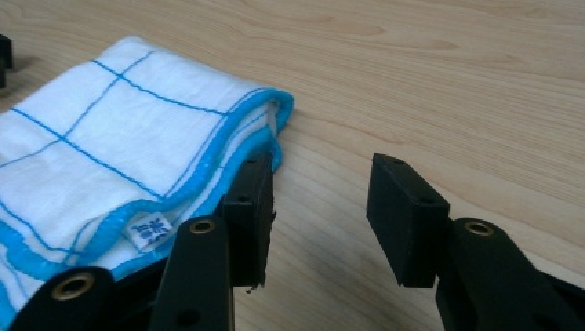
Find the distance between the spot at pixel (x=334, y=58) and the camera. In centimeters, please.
20.2 centimeters
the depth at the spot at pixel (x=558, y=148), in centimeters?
14.3 centimeters
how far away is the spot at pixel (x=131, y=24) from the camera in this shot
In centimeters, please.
26.2 centimeters
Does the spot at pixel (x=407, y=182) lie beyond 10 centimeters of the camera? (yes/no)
no
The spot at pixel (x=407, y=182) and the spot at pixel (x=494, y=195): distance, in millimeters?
79 millimeters
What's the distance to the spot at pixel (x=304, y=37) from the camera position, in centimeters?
22.0 centimeters
